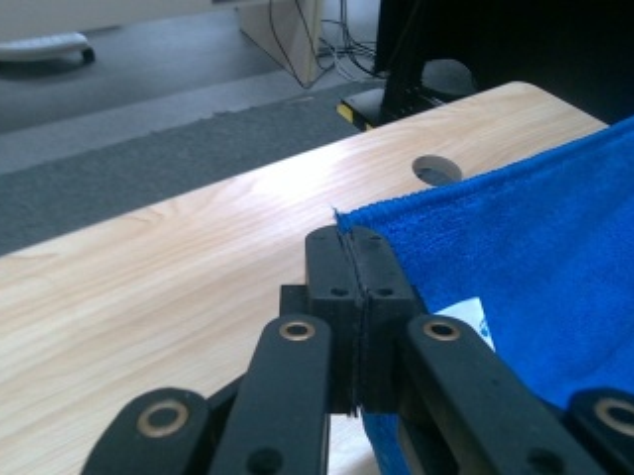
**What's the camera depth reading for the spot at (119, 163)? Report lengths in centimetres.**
125 cm

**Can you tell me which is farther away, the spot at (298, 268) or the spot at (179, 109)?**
the spot at (179, 109)

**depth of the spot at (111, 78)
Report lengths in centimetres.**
155 cm

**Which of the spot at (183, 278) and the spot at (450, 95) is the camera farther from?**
the spot at (450, 95)

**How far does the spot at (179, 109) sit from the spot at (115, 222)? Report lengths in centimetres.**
125 cm

